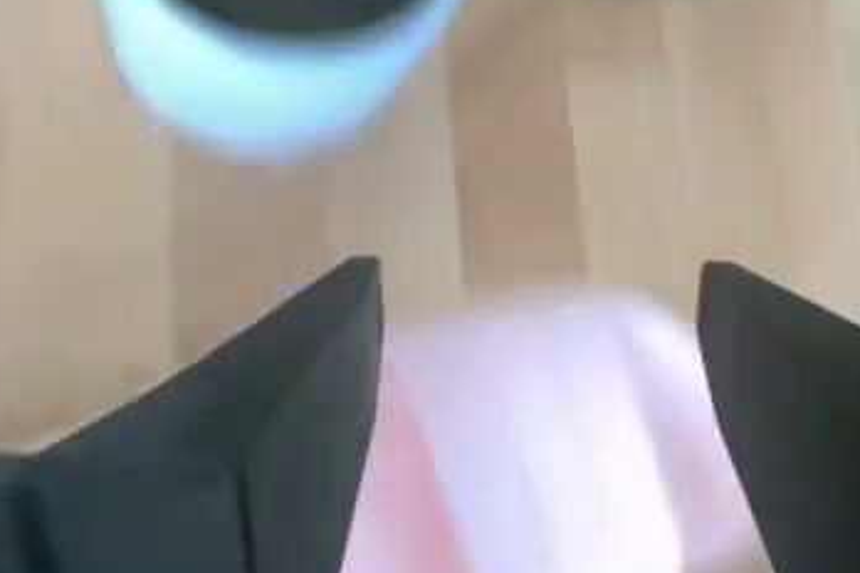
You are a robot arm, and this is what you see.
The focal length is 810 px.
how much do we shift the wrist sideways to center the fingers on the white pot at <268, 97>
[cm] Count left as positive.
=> 6.9
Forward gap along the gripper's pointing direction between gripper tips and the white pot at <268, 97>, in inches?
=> 4.9
